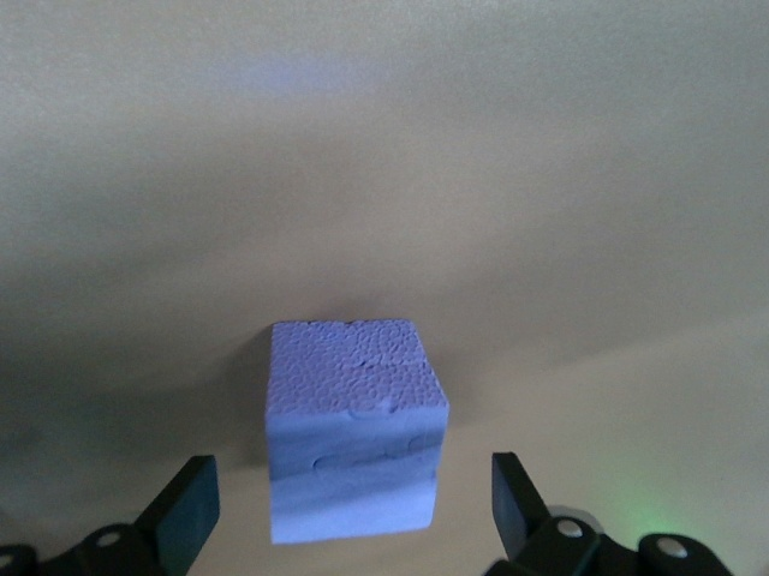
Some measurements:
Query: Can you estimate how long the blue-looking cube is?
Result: 8.0 centimetres
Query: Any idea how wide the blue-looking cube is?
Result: 5.6 centimetres
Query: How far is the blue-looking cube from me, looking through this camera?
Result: 14.6 centimetres
